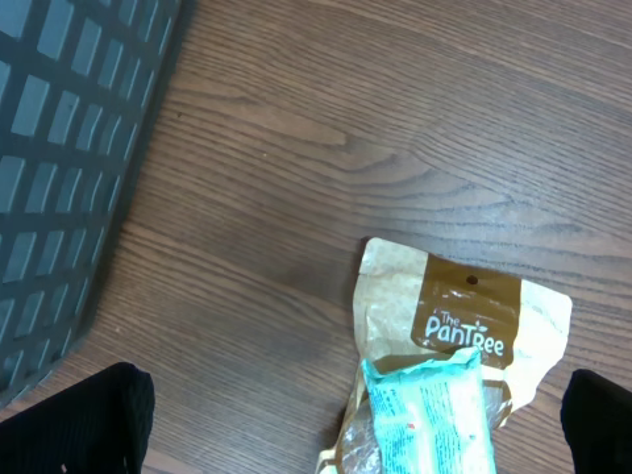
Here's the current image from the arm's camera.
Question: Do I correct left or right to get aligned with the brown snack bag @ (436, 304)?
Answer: right

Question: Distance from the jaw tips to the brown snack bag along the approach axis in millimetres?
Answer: 167 millimeters

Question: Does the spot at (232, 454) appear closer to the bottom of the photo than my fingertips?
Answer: yes

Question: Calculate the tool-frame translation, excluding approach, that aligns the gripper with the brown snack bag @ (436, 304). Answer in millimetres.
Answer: 57 millimeters to the right, 94 millimeters down

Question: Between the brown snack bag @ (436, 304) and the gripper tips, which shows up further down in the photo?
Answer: the gripper tips

